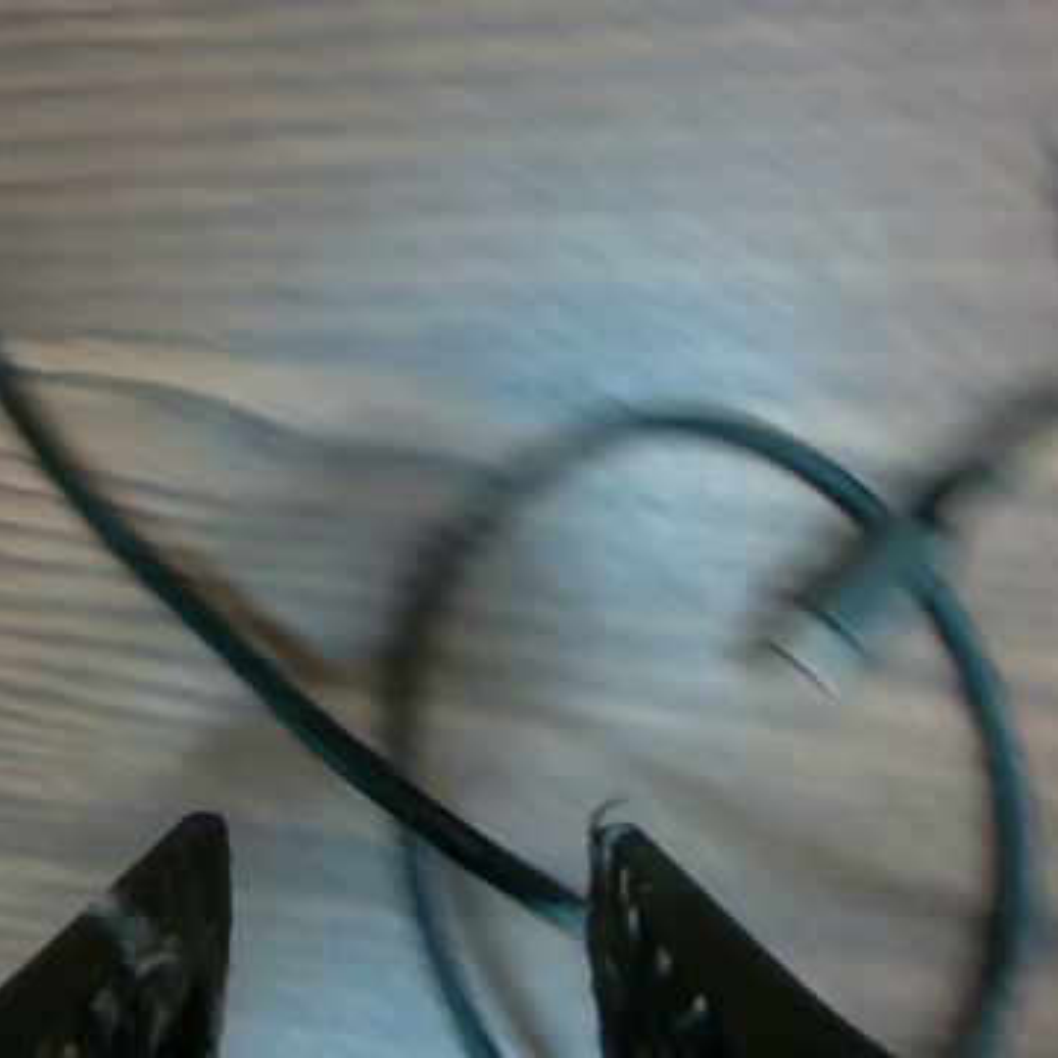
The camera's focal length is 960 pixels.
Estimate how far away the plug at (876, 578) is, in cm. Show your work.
Actual size ≈ 3.0 cm
Edge pixels: (800, 669), (927, 519)
Size in pixels = √((927 − 800)² + (669 − 519)²) = 197 px
Distance = focal length × actual size ÷ size in pixels = 960 × 3.0 ÷ 197 = 14.6 cm
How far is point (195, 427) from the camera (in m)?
0.15
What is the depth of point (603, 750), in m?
0.15
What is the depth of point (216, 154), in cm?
15.2
